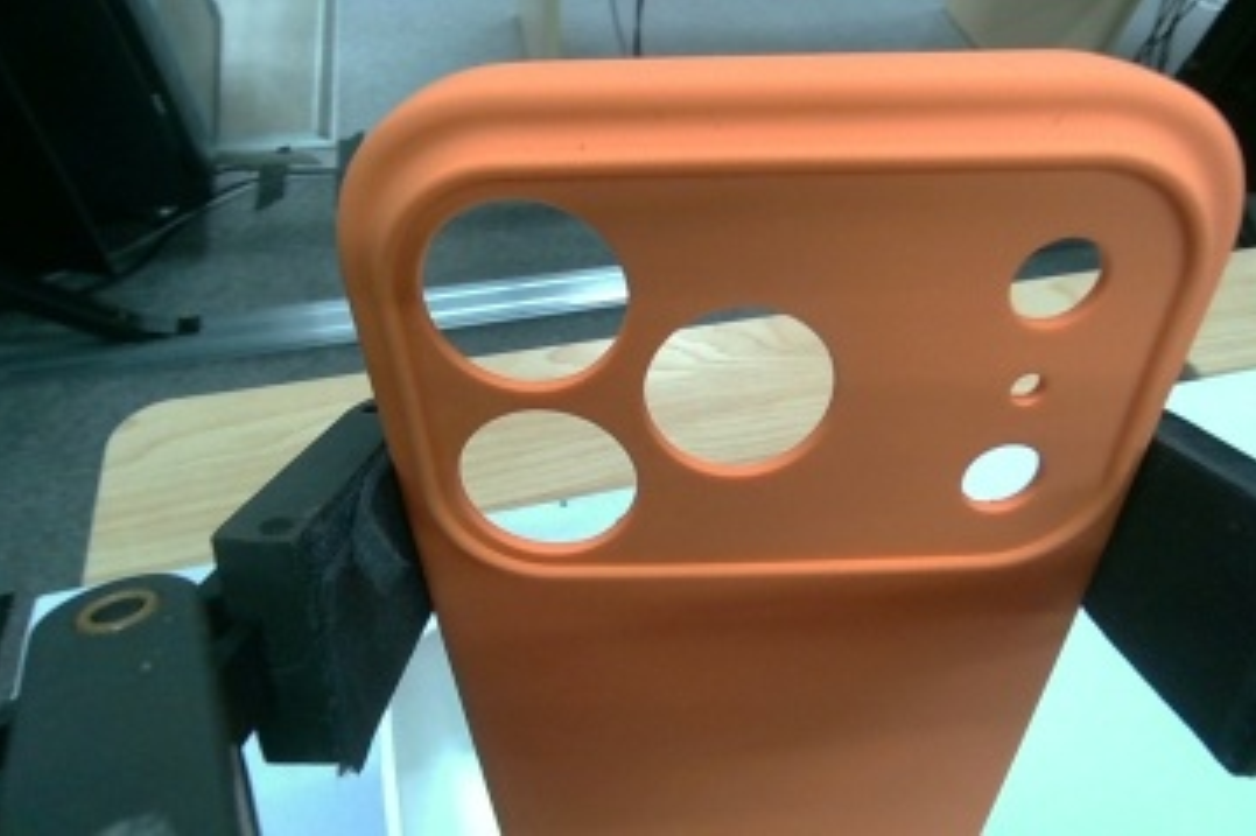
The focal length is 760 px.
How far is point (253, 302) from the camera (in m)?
1.295
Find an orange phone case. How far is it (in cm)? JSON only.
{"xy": [767, 697], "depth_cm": 9.3}
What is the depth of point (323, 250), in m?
1.382
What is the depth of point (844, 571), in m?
0.083
